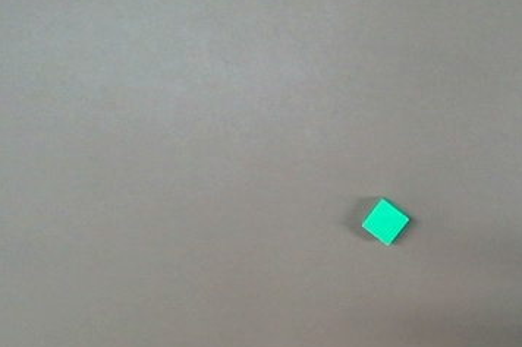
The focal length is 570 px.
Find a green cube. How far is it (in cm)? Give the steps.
Location: (383, 221)
Endpoints: (374, 236), (395, 208)
Apparent size = √((395 − 374)² + (236 − 208)²) = 35 px
Actual size ≈ 3.7 cm
Distance from the camera = focal length × actual size / apparent size = 570 × 3.7 / 35 = 60.3 cm
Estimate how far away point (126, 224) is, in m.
0.642
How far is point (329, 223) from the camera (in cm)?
62.5
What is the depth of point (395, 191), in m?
0.613
